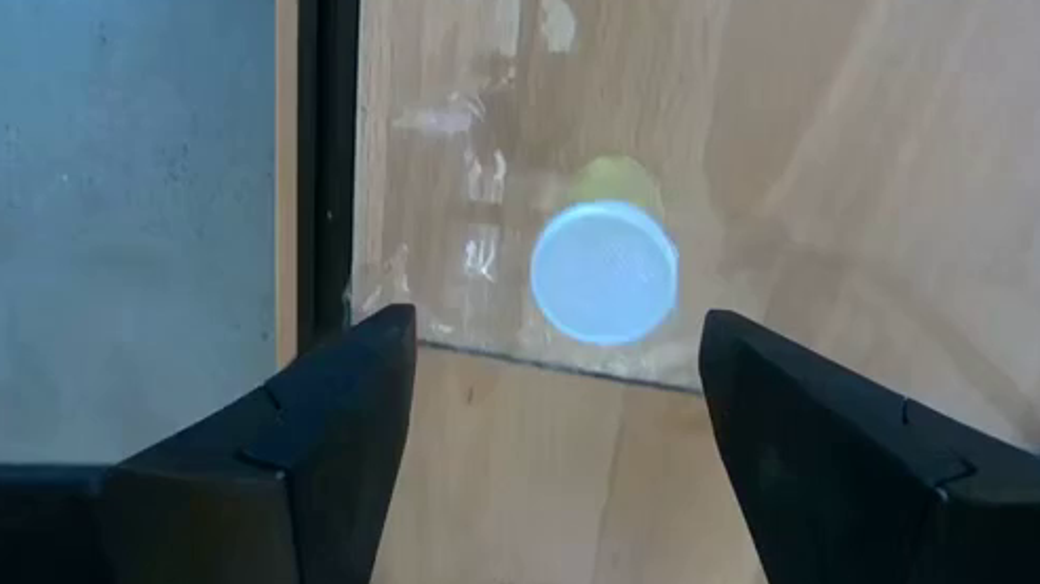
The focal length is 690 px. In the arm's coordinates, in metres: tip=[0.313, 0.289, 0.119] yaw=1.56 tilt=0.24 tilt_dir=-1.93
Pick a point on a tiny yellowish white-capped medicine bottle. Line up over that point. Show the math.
Tiny yellowish white-capped medicine bottle: pixel (604, 264)
Going straight down, the gripper lands at: (573, 307)
Offset right in the image ≈ 0.005 m
Offset up in the image ≈ 0.008 m
Image right, in the arm's axes = (cos(yaw), sin(yaw)) = (cos(1.56), sin(1.56)) = (0.011, 1.000)
Image up, in the arm's axes = (-sin(yaw), cos(yaw)) = (-1.000, 0.011)
Move = offset right × image right + offset up × image up = 0.005 × (0.011, 1.000) + 0.008 × (-1.000, 0.011) = (-0.008, 0.005) m
New position = tip + move = (0.313, 0.289) + (-0.008, 0.005) = (0.305, 0.294) m
Distance to move = √((-0.008)² + 0.005²) = 0.009 m
Lined up before the move (within 0.02 m)? 0.009 < 0.02, so yes
